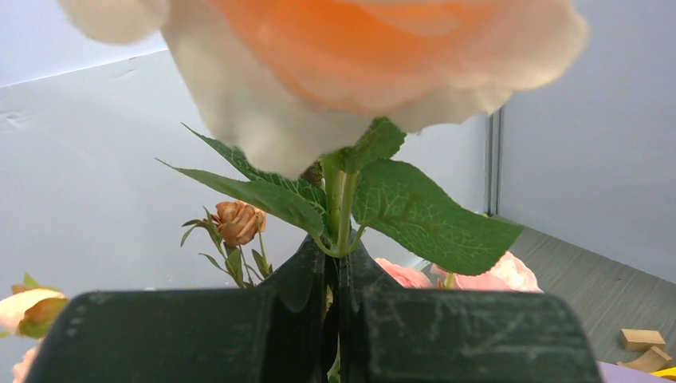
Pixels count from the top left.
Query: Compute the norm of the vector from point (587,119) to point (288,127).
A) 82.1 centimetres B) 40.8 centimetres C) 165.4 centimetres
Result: A
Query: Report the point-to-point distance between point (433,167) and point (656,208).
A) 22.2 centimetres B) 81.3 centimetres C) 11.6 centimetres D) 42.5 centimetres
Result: D
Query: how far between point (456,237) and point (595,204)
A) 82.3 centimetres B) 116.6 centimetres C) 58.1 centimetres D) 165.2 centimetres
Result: A
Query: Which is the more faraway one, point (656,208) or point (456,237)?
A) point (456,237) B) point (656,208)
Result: B
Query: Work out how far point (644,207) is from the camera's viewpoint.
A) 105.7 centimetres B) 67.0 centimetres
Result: B
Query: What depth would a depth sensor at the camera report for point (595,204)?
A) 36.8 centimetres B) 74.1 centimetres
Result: B
